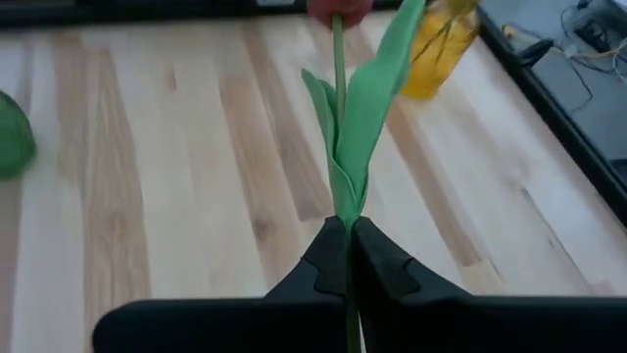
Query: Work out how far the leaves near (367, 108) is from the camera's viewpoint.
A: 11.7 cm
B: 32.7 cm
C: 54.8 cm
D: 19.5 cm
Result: A: 11.7 cm
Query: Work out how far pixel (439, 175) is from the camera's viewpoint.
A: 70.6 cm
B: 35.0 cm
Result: B: 35.0 cm
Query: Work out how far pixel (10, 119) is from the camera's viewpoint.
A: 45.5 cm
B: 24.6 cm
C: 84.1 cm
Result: B: 24.6 cm
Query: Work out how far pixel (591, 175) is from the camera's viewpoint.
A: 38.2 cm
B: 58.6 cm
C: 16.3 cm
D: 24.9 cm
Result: A: 38.2 cm
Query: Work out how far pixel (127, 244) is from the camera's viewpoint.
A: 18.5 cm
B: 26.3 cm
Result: B: 26.3 cm
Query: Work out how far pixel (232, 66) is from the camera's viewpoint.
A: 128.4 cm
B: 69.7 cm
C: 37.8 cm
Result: C: 37.8 cm
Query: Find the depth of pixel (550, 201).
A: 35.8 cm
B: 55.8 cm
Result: A: 35.8 cm
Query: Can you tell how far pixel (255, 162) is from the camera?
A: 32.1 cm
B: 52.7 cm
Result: A: 32.1 cm
